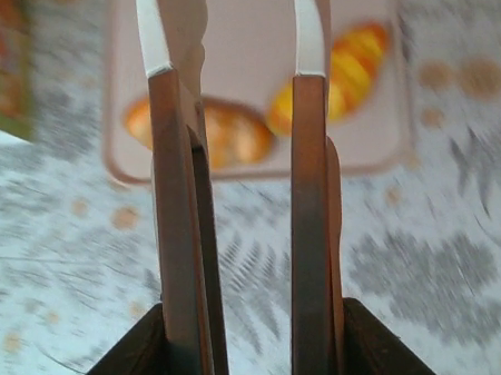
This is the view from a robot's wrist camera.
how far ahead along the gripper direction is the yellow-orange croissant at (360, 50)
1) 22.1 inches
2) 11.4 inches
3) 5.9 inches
2) 11.4 inches
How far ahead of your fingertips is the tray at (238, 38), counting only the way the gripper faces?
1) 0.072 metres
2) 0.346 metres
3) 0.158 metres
2) 0.346 metres
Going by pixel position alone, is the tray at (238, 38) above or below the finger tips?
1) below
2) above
2) above
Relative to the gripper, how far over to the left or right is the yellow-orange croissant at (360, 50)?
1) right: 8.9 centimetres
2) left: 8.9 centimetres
1) right: 8.9 centimetres
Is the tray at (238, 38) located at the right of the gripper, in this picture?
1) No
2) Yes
1) No
